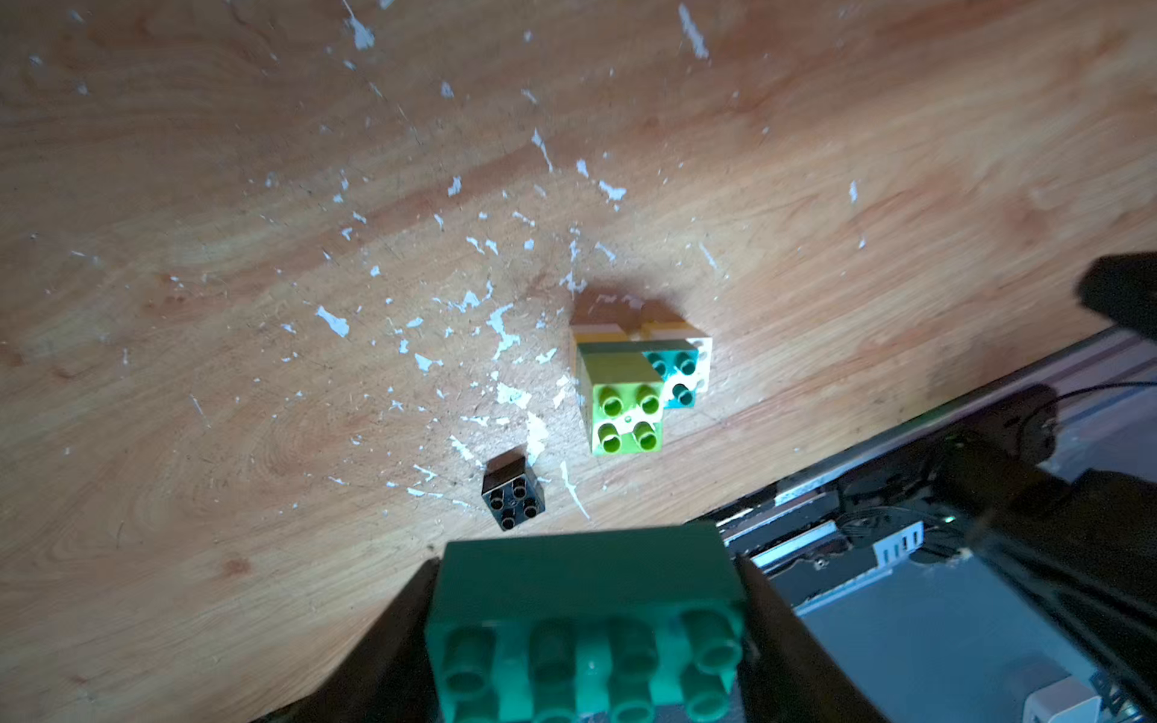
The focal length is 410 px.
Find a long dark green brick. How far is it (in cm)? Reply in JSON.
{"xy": [588, 601], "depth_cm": 7.8}
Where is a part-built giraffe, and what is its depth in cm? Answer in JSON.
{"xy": [626, 400], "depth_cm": 17.4}
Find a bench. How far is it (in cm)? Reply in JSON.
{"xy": [250, 313], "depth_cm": 22.7}
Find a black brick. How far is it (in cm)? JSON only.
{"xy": [511, 494], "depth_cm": 26.3}
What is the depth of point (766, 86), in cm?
23.7
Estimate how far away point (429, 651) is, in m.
0.075
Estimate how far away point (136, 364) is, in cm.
22.5
